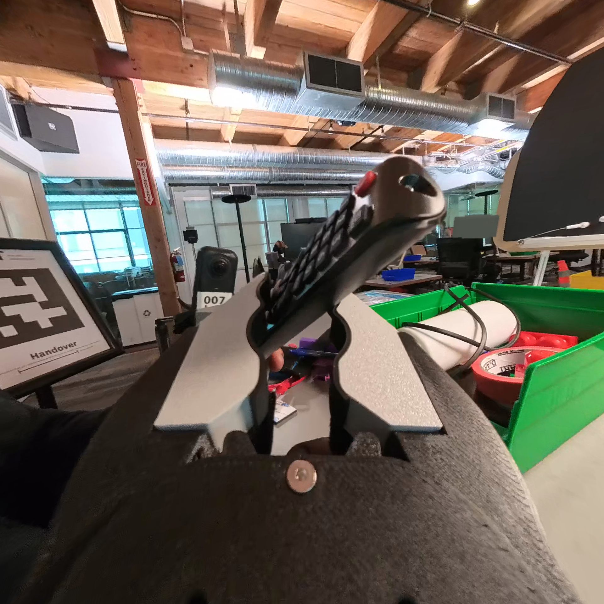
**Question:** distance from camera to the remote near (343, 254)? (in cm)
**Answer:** Maybe 7.5 cm.

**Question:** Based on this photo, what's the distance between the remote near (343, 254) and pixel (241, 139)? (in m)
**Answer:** ~5.566 m

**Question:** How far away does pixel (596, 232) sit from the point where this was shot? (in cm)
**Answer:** The camera is 43.2 cm from pixel (596, 232).

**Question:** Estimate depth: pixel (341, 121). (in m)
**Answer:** 3.301 m from the camera.

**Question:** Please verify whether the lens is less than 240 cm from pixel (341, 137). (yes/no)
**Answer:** no

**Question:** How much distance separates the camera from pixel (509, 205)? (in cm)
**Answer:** The depth is 56.3 cm.

